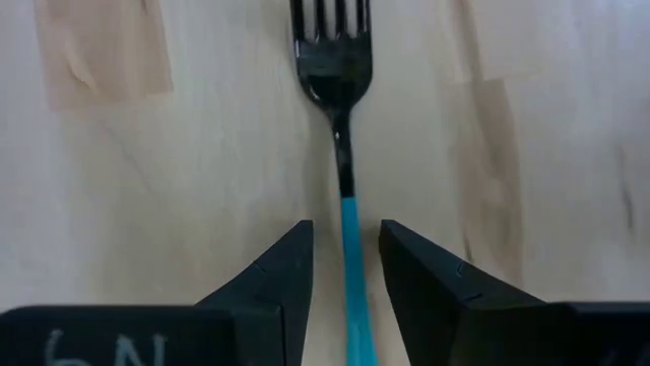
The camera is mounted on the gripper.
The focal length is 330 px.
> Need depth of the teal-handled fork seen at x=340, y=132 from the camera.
About 11.1 centimeters.
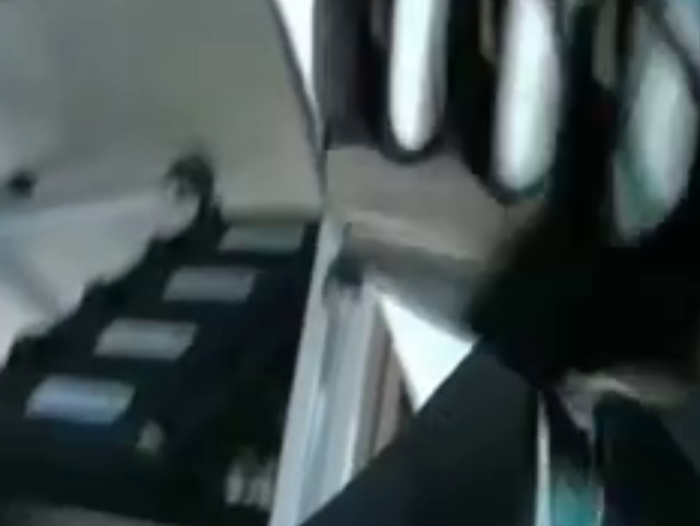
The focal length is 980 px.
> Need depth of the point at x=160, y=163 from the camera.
About 148.1 centimeters.
